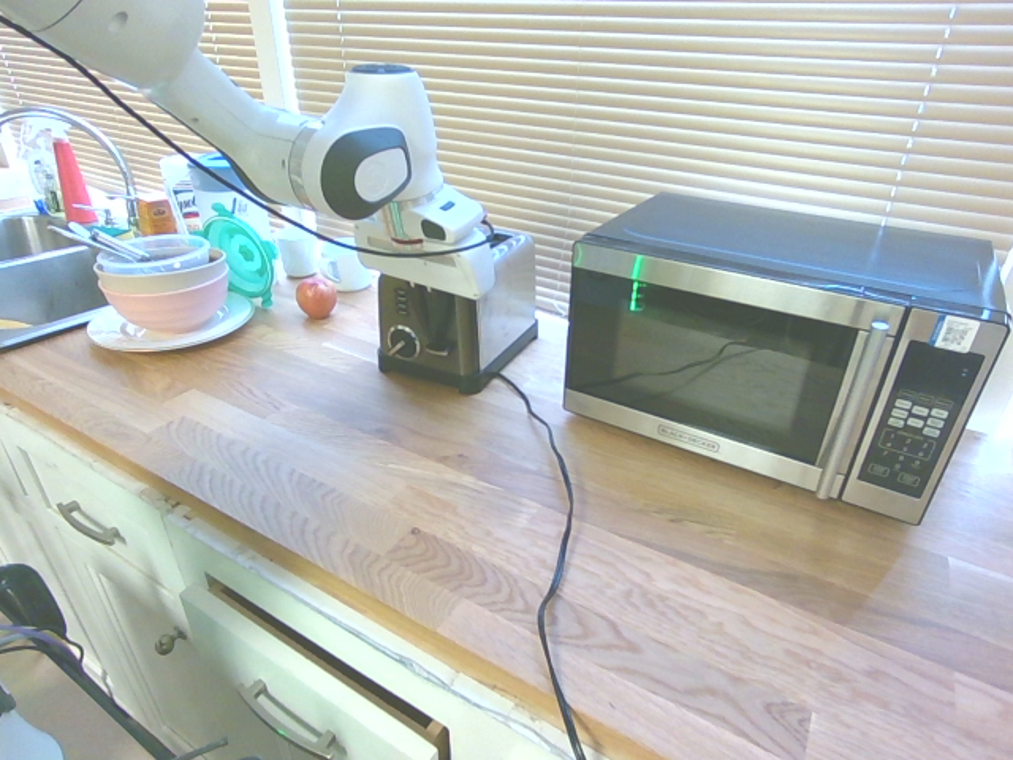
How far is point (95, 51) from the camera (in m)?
0.42
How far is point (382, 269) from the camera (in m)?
0.81
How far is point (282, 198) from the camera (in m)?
0.65
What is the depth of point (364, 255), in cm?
81.5
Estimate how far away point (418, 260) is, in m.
0.76
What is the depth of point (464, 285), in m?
0.74
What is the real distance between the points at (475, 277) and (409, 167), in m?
0.14
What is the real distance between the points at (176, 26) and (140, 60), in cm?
3.5
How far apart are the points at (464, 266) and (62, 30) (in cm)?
40.7
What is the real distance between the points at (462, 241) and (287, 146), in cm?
20.2
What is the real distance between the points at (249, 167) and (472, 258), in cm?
24.6
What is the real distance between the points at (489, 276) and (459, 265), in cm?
3.7
